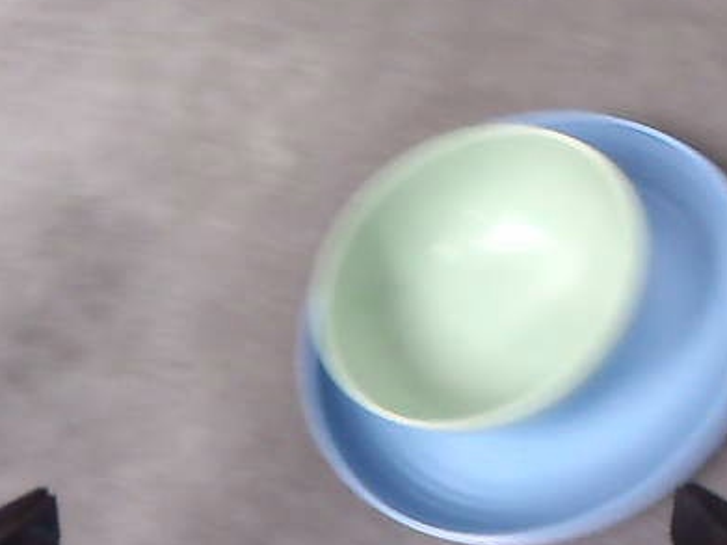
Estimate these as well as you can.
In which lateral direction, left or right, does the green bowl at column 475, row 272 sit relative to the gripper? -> Compared with the jaws, the green bowl at column 475, row 272 is off to the right.
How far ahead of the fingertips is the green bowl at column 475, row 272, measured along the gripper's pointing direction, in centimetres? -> The forward offset of the green bowl at column 475, row 272 from the gripper's fingertips along the approach axis is 27.0cm.
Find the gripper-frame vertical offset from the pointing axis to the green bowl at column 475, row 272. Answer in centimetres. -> The up/down offset of the green bowl at column 475, row 272 from the tool axis, in the gripper's own frame, is 5.3cm down.
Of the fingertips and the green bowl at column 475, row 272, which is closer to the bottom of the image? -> The fingertips are closer to the bottom edge than the green bowl at column 475, row 272.
